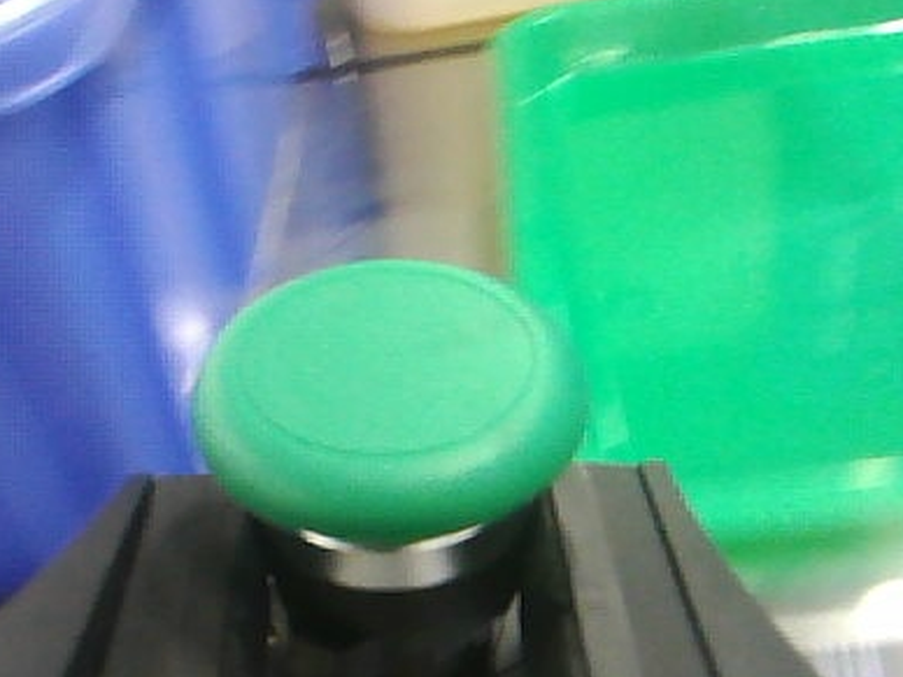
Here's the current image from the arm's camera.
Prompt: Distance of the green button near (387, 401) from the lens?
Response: About 3.9 inches

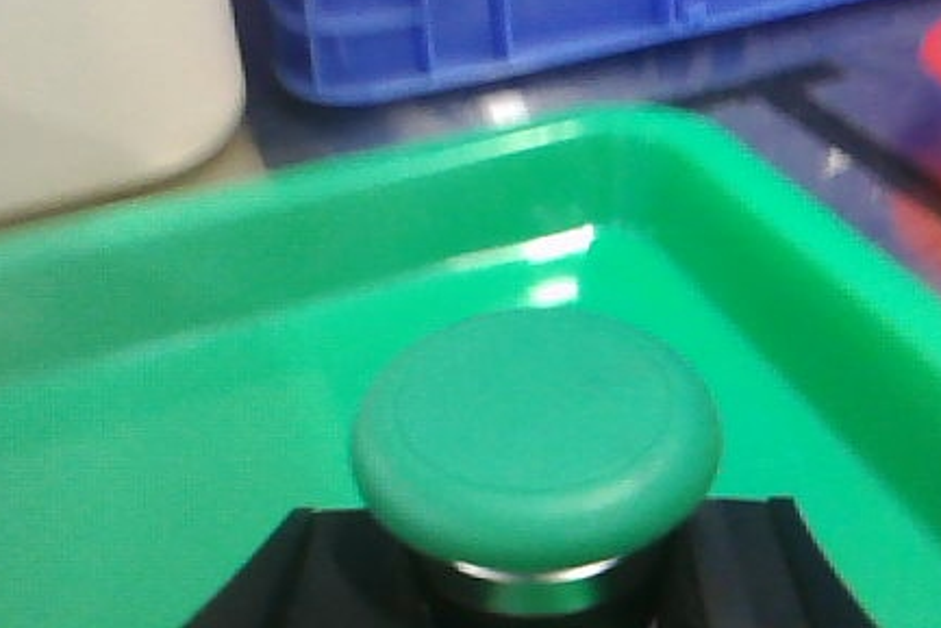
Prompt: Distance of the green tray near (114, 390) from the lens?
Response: About 10.3 inches

